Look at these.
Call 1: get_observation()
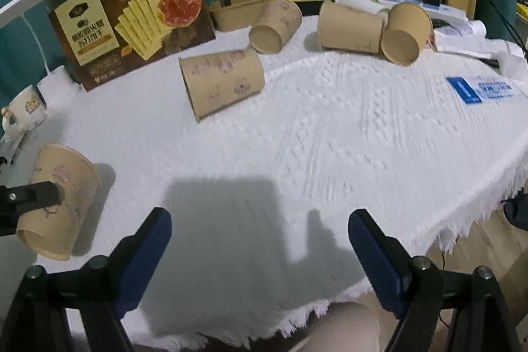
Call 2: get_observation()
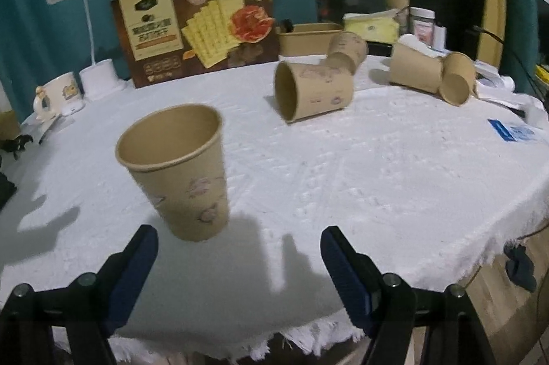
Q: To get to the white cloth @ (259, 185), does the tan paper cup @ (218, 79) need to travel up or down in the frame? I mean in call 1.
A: Down.
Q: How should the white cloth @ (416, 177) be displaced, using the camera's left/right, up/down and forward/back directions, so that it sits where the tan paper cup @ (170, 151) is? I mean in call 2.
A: Left by 21.7 cm, up by 2.3 cm, forward by 0.5 cm.
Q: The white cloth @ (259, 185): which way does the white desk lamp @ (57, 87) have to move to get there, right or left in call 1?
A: Right.
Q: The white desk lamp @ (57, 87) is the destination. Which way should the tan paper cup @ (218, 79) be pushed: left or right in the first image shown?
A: Left.
